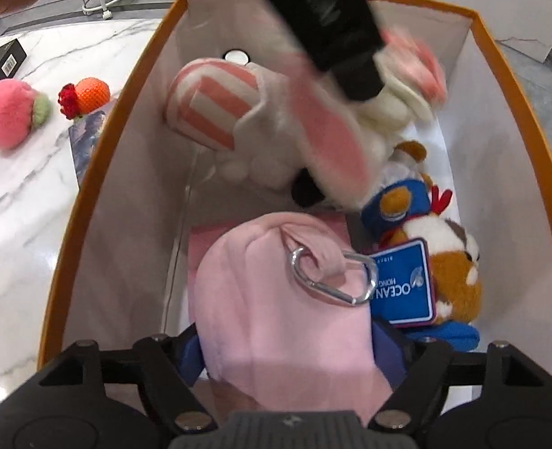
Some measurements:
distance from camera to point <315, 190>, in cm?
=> about 18.8 cm
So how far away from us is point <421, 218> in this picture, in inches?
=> about 6.0 in
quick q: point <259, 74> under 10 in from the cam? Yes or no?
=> yes
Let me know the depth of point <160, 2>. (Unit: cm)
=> about 110.3 cm
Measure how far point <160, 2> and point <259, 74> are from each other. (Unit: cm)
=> about 131.9 cm
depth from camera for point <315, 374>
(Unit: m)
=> about 0.097 m
